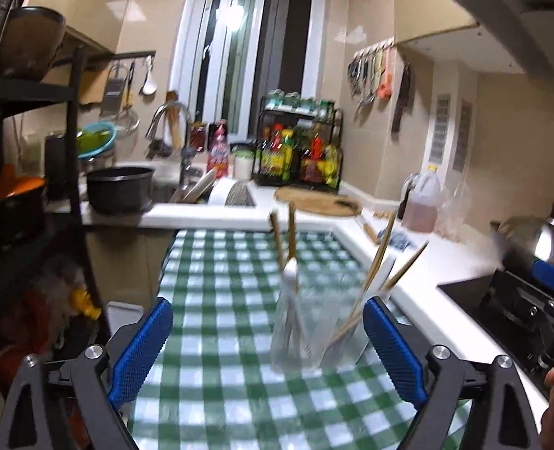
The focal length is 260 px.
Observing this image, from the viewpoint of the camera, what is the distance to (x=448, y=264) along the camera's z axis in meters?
0.61

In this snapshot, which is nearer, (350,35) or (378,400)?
(378,400)

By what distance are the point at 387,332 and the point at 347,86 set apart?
1308 millimetres

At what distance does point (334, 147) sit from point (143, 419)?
121.5cm

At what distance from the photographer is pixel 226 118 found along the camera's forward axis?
4.131ft

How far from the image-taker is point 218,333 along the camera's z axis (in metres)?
0.38

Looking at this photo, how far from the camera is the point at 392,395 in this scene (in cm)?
28.6

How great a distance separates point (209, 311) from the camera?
1.408 ft

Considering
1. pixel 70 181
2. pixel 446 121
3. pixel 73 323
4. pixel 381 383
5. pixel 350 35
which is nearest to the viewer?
pixel 381 383

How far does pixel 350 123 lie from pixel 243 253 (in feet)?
2.75

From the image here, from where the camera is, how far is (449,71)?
707 mm

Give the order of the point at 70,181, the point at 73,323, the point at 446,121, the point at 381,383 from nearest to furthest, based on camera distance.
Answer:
the point at 381,383 → the point at 70,181 → the point at 73,323 → the point at 446,121

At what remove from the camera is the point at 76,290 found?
2.135ft

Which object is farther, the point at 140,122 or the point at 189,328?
the point at 140,122

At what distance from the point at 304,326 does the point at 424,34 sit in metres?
0.92

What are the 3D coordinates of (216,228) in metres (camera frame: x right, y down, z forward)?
(-0.178, 0.009, 0.743)

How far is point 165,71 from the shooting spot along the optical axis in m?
1.00

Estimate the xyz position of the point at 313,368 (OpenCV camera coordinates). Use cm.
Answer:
(5.4, 20.9, 32.9)

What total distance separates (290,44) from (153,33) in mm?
730

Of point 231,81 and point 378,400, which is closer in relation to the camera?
point 378,400

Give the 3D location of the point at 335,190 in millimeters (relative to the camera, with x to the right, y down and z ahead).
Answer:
(281, -166, 1197)

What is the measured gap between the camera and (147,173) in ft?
2.10

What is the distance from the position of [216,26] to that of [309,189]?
3.347ft
